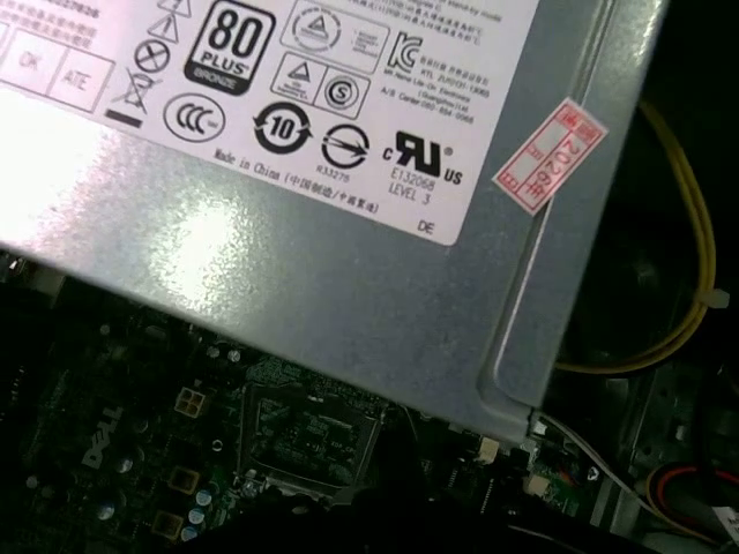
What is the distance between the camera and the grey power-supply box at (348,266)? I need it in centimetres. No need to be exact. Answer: 6cm
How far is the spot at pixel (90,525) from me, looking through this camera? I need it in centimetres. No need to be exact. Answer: 19cm
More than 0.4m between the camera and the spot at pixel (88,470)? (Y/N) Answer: N
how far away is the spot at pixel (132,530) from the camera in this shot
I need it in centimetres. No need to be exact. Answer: 19cm
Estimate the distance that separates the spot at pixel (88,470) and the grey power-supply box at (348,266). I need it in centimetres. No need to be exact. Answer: 19cm
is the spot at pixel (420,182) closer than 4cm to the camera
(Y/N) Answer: N
